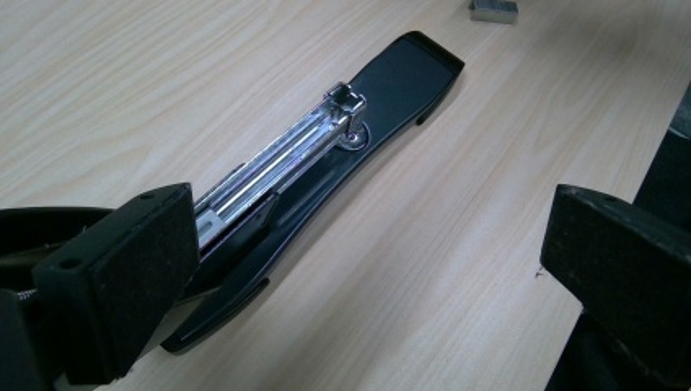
Q1. Depth reading at point (52, 233)? Use cm.
A1. 8.7cm

Q2. How far apart are the channel at (279, 158) and point (605, 137) in real space, point to point? Use cm.
A2. 22.1cm

Q3. Would you say the channel at (279, 158) sits under 37cm away from the camera? Answer yes or no.
A3. yes

Q4. Tell me how far into the scene point (538, 98) sits, measured from the camera. Use cm.
A4. 24.3cm

